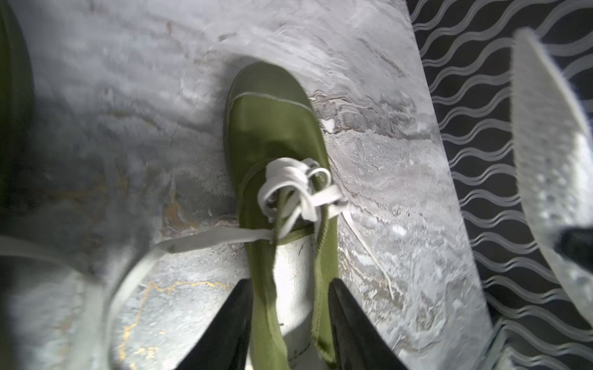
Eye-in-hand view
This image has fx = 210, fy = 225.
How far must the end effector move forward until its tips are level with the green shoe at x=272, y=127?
112 millimeters.
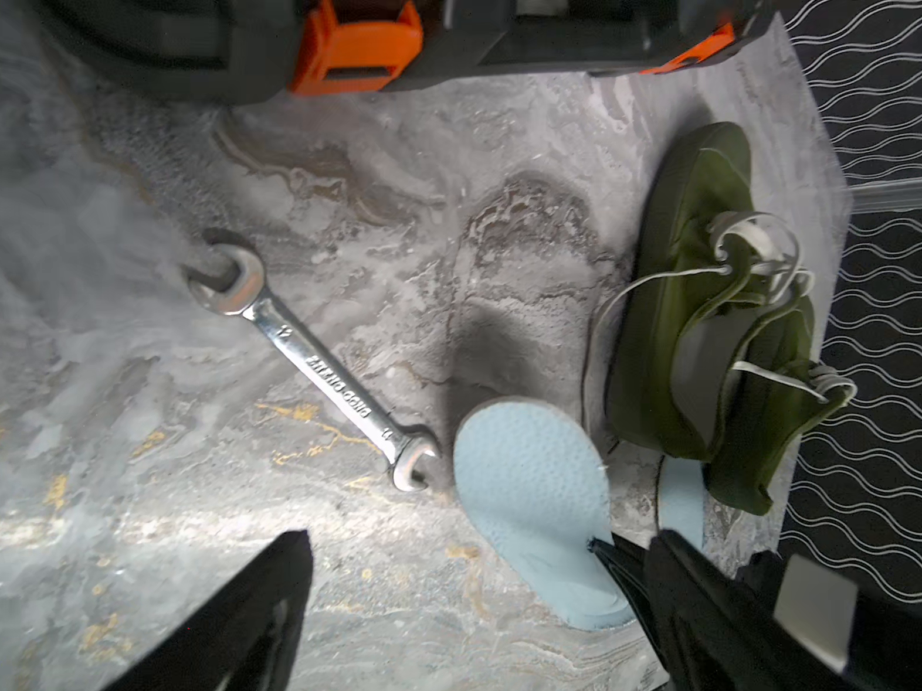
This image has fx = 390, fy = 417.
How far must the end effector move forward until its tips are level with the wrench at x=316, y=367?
91 millimeters.
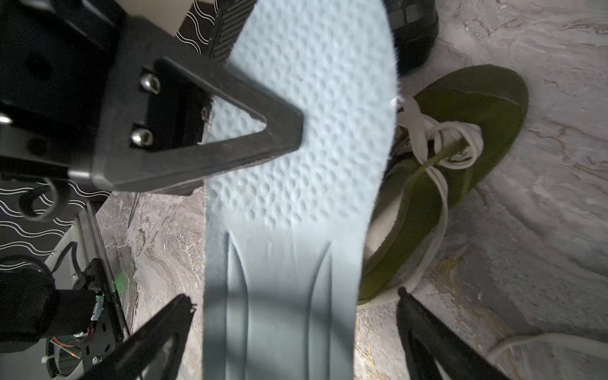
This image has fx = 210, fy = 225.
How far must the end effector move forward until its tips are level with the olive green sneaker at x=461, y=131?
78 millimeters.
